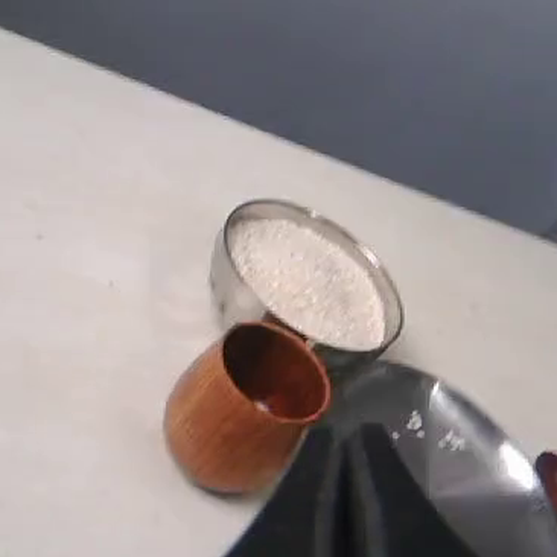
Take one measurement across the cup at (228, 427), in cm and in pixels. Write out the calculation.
Actual size ≈ 9.3 cm
Opposite edges: (191, 480), (294, 335)
Size in the image = √((294 − 191)² + (480 − 335)²) = 178 px
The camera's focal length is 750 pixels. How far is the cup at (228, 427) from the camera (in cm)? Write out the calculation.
Distance from the camera = focal length × actual size ÷ size in the image = 750 × 9.3 ÷ 178 = 39.2 cm
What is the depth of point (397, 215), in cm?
78.1
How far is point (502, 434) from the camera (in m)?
0.574
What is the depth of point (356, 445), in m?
0.107
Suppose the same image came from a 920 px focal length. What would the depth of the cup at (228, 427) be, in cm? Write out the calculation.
Distance from the camera = focal length × actual size ÷ size in the image = 920 × 9.3 ÷ 178 = 48.1 cm
